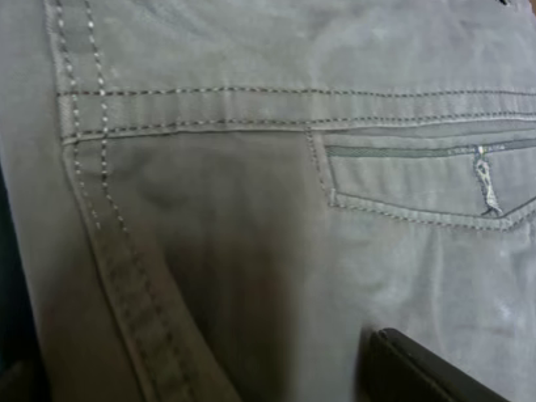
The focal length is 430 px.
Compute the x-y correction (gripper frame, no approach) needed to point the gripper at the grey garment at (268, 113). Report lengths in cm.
right by 1.5 cm, then up by 4.2 cm
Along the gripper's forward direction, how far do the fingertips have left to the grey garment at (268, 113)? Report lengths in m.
~0.048 m
